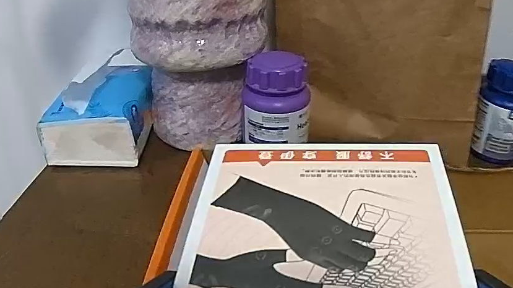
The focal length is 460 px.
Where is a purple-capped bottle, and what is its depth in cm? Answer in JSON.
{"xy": [276, 102], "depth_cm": 39.9}
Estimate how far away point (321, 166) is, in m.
0.172
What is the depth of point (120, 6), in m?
0.491
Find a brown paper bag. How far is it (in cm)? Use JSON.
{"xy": [385, 10], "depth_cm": 39.4}
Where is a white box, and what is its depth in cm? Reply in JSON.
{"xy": [329, 263], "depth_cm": 13.6}
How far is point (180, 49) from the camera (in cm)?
37.5
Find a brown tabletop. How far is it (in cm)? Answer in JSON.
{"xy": [69, 207], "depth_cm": 37.0}
